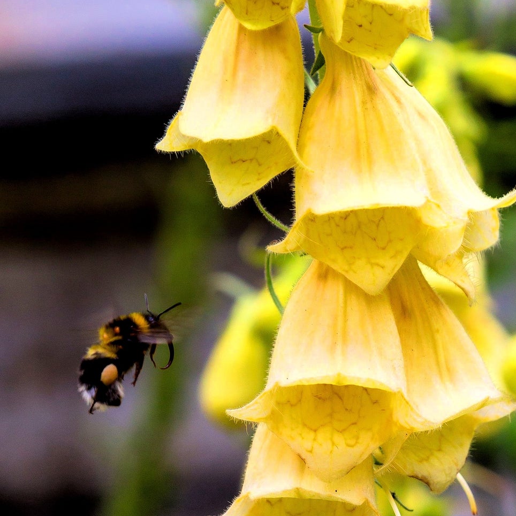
Quick sanity check: the drooping flower bell near (383, 180) more than 0.1 m out from the camera? Answer yes or no. yes
Tell me the distance from the viewpoint to pixel (217, 91). 0.221 m
Could you tell me how far apart pixel (217, 91) and the drooping flower bell near (383, 180) really are? 0.025 m
Distance of pixel (341, 128) from the lens? 0.224 m
Estimate the camera's range to pixel (453, 256). 0.227 m
How far is pixel (453, 256) away from pixel (341, 128)? 0.023 m
Report the depth value at pixel (229, 70). 0.222 m
